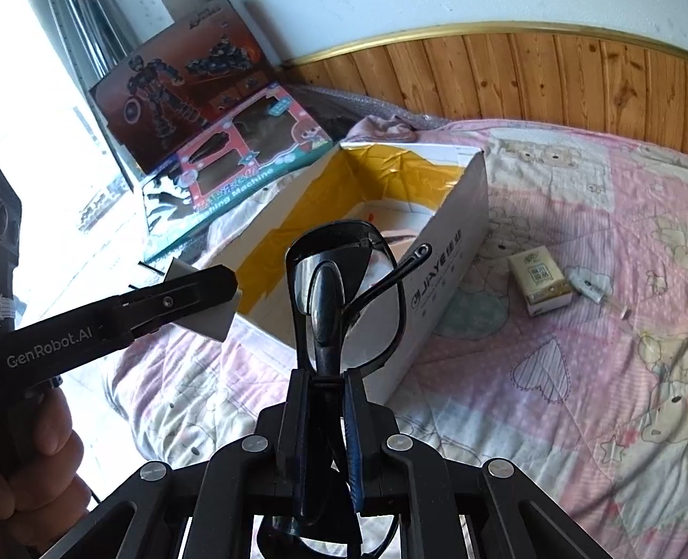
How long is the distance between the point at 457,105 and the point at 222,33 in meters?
0.61

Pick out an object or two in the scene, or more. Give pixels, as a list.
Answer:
- bed [623,395]
- blown-out white window [4,125]

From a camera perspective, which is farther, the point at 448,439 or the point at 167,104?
the point at 167,104

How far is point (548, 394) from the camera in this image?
0.825 ft

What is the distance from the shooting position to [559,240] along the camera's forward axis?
36.6 cm

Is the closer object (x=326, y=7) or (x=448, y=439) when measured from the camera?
(x=448, y=439)

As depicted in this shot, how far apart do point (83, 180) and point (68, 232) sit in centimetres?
73.4

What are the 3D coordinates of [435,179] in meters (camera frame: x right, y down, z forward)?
(0.124, -0.134, 0.422)

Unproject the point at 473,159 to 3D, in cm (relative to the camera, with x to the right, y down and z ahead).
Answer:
(14.4, -13.2, 33.0)

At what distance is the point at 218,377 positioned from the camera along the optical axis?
0.40 meters

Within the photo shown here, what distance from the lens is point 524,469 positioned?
21.6cm

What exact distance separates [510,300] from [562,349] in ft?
0.27

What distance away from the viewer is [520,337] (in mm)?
304

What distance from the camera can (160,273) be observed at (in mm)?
605

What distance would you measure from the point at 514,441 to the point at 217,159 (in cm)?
77.7

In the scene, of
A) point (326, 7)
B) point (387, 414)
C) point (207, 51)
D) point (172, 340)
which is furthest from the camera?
point (207, 51)

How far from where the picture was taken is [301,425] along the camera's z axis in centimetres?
8.7

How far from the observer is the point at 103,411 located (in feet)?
5.28
